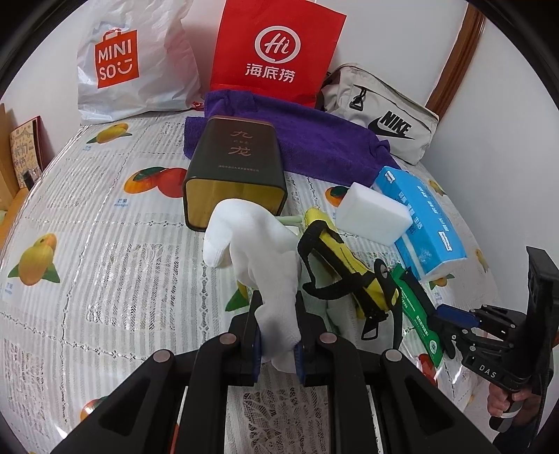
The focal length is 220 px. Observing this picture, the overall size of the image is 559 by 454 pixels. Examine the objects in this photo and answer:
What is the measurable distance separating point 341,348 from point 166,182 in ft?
0.76

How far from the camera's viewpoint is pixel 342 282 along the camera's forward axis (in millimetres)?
126

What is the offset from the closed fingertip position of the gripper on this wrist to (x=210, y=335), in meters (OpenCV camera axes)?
(-0.046, 0.031, 0.006)

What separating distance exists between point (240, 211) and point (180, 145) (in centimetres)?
20.8

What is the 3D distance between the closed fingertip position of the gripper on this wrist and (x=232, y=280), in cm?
5.2

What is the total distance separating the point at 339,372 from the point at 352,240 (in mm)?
193

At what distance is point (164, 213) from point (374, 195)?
0.22m

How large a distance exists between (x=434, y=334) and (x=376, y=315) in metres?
0.13

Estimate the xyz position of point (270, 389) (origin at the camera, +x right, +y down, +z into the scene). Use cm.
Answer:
(-0.4, 10.2, 12.4)

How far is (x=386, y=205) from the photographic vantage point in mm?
206

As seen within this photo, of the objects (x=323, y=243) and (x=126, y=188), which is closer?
(x=323, y=243)

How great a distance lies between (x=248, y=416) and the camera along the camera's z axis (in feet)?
0.35

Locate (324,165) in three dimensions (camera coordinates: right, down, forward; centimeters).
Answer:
(6.4, -10.3, 26.9)

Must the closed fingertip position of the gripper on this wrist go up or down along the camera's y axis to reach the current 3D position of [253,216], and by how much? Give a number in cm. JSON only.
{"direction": "up", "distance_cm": 5.0}

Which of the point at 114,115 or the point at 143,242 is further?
the point at 114,115

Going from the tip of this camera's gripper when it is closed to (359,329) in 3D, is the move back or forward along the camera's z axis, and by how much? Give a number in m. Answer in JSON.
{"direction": "forward", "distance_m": 0.031}

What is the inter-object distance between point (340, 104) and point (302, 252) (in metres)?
0.45

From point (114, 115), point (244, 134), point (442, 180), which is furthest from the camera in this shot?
point (442, 180)

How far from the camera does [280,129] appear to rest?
0.34m

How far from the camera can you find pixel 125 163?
0.21m

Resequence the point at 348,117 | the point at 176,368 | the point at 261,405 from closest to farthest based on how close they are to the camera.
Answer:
the point at 176,368 → the point at 261,405 → the point at 348,117

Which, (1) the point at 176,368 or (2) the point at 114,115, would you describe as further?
(2) the point at 114,115

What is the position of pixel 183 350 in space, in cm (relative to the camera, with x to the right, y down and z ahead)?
(-6.4, 7.4, 12.5)

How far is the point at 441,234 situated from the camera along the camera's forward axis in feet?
0.65

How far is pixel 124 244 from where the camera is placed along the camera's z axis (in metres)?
0.16

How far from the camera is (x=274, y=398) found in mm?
120

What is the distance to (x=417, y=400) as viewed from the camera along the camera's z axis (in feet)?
0.14
